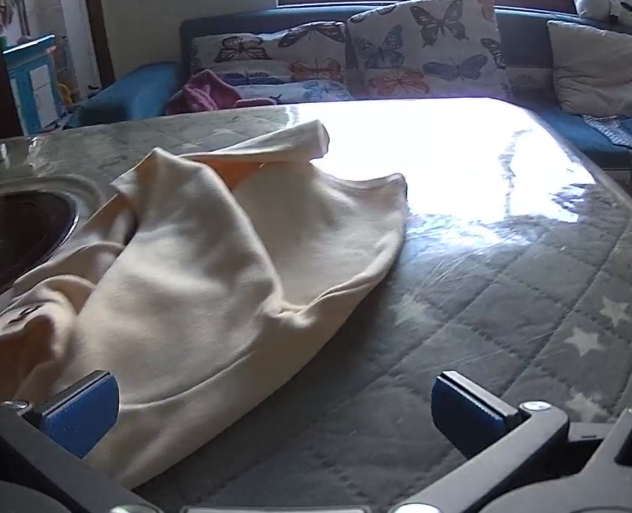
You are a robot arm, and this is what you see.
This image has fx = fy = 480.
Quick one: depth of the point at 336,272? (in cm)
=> 29.7cm
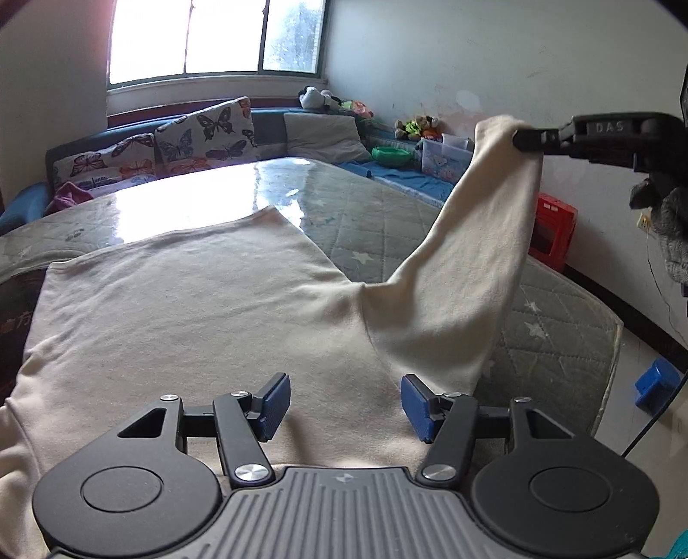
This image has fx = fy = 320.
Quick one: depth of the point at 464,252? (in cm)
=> 21.9cm
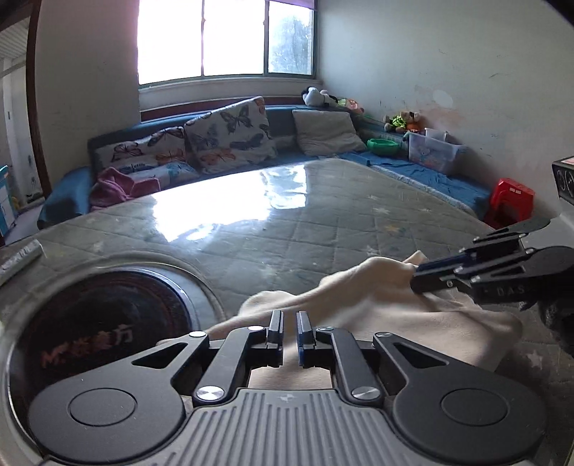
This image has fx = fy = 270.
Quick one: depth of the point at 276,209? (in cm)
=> 40.8cm
